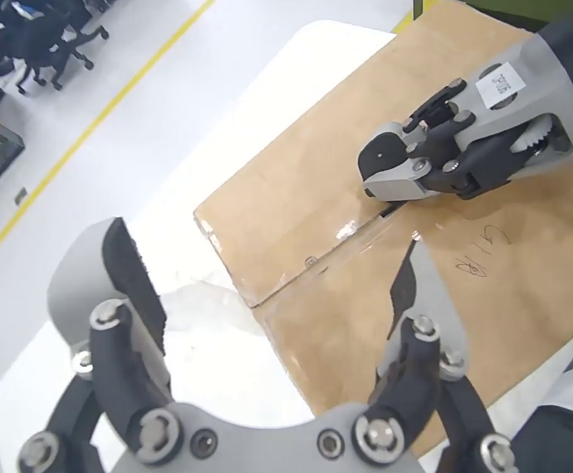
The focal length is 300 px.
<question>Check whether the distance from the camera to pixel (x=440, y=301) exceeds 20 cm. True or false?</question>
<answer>false</answer>
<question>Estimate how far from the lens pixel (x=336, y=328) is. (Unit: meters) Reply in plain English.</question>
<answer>Relative to the camera, pixel (x=336, y=328) sits at a depth of 0.199 m.</answer>
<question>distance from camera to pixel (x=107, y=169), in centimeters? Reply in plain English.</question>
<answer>Relative to the camera, pixel (x=107, y=169) sits at a depth of 169.4 cm.</answer>
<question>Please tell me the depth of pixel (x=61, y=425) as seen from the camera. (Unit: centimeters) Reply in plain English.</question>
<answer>Pixel (x=61, y=425) has a depth from the camera of 7.0 cm.</answer>
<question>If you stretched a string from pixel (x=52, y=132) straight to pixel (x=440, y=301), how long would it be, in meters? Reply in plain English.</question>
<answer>The segment joining pixel (x=52, y=132) and pixel (x=440, y=301) has a length of 2.838 m.</answer>
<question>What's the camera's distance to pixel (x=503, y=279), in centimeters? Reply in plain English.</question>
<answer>Pixel (x=503, y=279) lies at roughly 17.9 cm from the camera.</answer>
